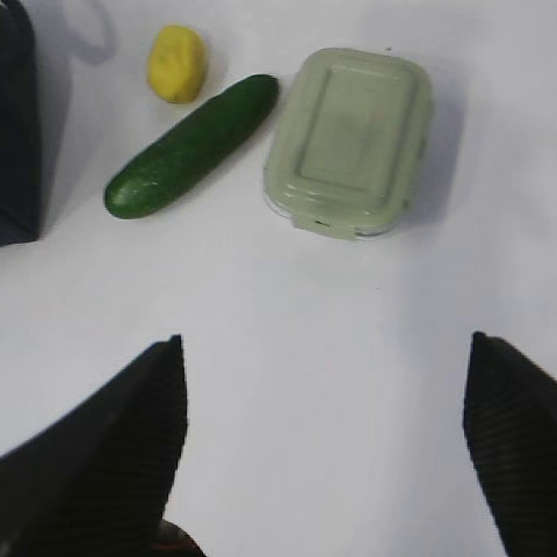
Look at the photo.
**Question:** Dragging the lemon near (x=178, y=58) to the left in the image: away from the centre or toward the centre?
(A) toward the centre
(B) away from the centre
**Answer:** B

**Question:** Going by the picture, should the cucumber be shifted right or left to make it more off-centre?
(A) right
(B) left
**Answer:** B

